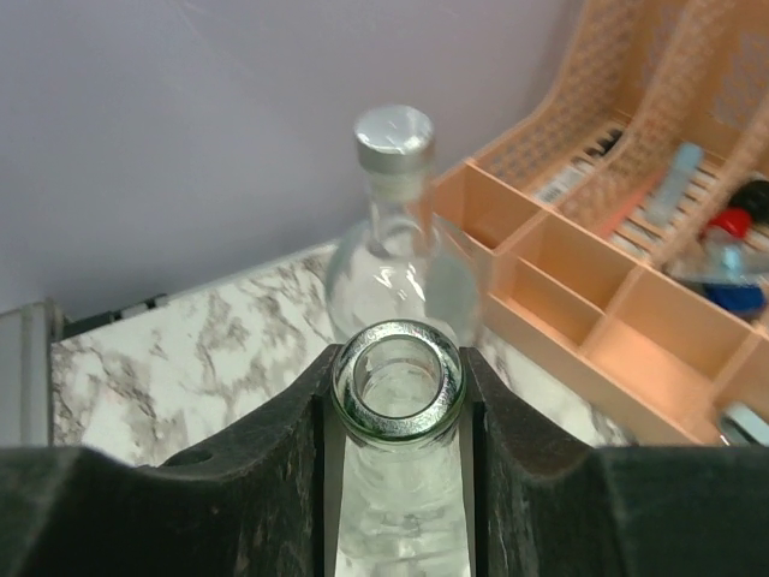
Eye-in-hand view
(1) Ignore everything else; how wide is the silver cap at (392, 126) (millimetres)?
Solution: 30 mm.
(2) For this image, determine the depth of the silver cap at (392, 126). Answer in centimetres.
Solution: 21.2 cm.
